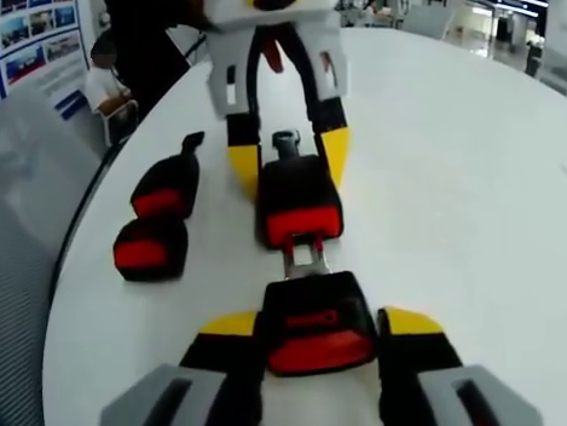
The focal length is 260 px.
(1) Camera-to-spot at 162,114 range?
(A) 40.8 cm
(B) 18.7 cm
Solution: A
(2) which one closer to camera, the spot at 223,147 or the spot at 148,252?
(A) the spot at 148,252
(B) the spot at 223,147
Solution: A
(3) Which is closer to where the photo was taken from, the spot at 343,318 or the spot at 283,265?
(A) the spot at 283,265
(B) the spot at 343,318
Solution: B
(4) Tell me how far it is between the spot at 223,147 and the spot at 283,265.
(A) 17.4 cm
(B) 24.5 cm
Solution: A
